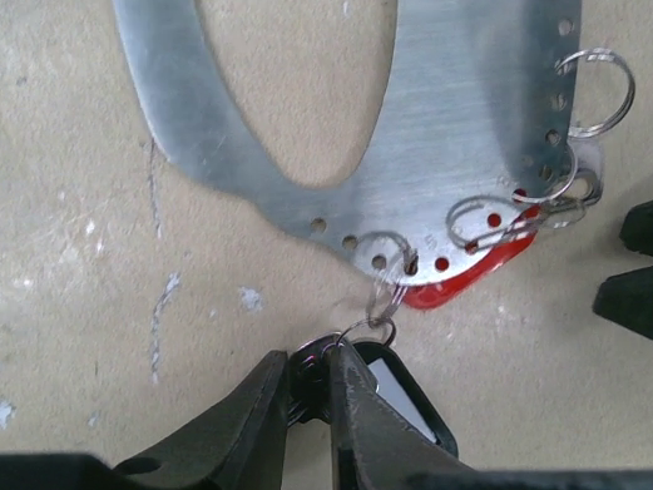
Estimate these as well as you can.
The range from the camera to the surface at (x=384, y=41) is 15 centimeters.
The surface at (x=419, y=362) is at a depth of 16 centimeters.
The segment joining the surface at (x=613, y=143) and the surface at (x=419, y=362) has a length of 9 centimeters.
In camera coordinates, the surface at (x=613, y=143) has a depth of 16 centimeters.
